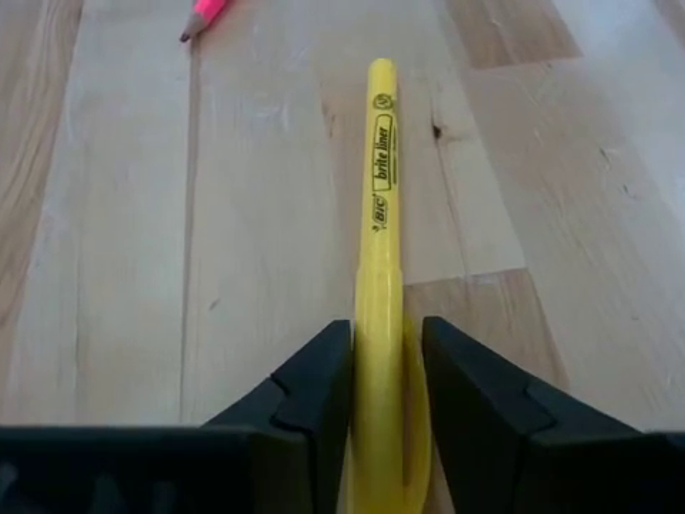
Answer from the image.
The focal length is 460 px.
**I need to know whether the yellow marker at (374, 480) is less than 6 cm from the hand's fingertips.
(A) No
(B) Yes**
B

